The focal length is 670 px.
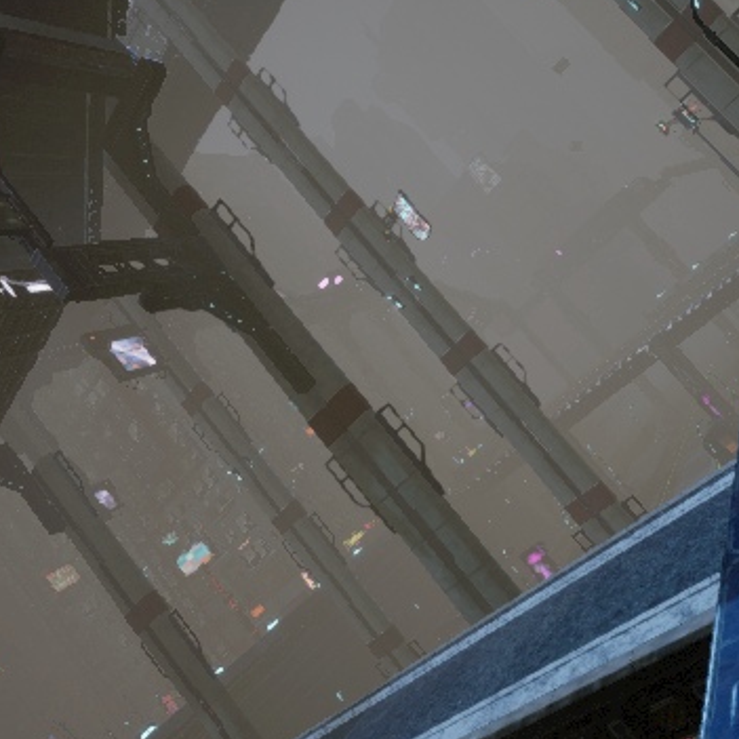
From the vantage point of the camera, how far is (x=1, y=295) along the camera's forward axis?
882 inches

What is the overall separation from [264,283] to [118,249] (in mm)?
4654

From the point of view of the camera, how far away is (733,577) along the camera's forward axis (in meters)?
2.42

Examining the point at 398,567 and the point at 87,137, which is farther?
the point at 398,567

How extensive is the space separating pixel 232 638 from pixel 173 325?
3598 centimetres

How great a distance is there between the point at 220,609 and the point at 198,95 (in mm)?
54863

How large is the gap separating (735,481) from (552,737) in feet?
25.4

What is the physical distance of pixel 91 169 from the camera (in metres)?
24.3

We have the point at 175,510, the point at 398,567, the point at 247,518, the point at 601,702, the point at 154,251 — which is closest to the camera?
the point at 601,702

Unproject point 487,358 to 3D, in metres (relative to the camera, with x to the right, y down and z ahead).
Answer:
(5.56, -0.47, 30.78)

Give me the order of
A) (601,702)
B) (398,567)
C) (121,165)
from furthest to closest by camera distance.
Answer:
(398,567)
(121,165)
(601,702)

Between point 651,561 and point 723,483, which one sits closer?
point 651,561

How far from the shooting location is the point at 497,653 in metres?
11.3

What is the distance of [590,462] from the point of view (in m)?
67.8

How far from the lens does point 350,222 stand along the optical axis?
32.9 meters

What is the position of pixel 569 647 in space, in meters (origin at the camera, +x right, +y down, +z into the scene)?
(2.81, 3.87, 9.13)

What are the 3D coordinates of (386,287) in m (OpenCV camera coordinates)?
(0.96, -3.96, 32.76)

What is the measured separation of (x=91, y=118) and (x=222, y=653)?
63.9 meters

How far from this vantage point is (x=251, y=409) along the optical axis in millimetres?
76679

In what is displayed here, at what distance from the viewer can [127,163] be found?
23.7m

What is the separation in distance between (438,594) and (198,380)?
33.0 meters

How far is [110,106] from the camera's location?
966 inches
